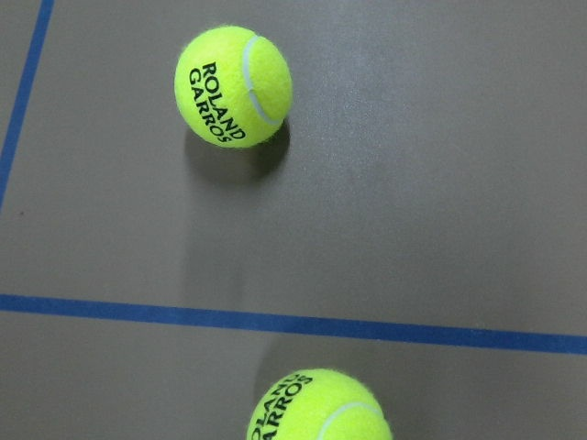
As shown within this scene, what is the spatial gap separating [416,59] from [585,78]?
4.30 inches

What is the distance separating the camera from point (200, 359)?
251mm

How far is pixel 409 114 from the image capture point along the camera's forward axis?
0.910 ft

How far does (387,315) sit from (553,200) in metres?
0.125

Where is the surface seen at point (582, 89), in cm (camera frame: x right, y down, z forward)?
(18.8, -8.4, 27.3)

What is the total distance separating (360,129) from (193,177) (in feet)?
0.375

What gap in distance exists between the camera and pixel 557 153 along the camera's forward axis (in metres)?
0.265

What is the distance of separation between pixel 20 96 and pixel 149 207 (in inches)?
5.17

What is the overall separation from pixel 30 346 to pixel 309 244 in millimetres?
183

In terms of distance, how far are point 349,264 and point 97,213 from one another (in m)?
0.167

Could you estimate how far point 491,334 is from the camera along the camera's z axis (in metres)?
0.244

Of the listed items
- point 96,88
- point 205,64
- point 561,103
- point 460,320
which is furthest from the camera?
point 96,88

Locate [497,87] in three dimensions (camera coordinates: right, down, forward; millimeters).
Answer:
(134, -86, 277)

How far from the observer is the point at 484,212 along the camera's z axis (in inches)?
10.23

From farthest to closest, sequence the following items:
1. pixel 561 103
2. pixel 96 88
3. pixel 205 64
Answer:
pixel 96 88, pixel 561 103, pixel 205 64

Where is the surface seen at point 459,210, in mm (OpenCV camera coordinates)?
(102, -5, 261)

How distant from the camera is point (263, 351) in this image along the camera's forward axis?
0.250m

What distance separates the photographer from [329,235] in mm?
263

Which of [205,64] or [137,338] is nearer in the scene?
[205,64]

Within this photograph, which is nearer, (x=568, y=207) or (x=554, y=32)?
(x=568, y=207)

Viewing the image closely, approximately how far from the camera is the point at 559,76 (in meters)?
0.276

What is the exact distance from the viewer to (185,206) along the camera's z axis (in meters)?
0.274

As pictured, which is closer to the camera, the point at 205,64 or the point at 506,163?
the point at 205,64
